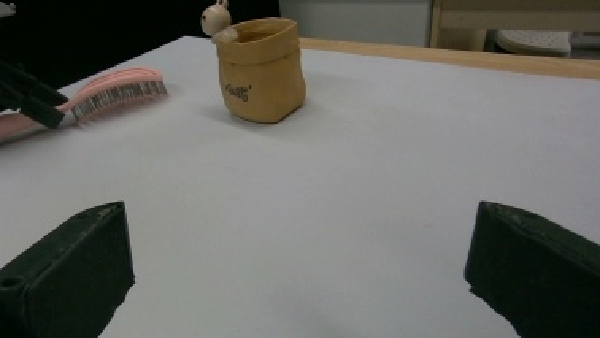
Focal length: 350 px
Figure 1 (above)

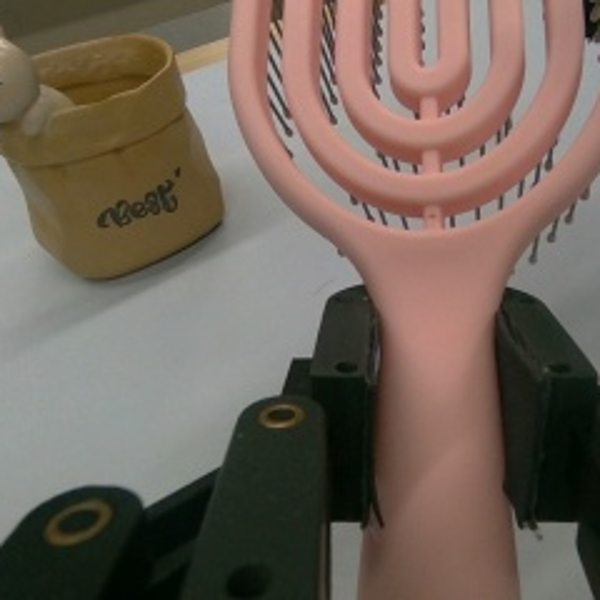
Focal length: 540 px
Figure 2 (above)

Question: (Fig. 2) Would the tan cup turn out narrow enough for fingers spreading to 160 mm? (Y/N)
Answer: Y

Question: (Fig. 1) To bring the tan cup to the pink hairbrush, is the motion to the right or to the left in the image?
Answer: left

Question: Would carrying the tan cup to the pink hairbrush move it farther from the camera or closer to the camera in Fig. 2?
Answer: closer

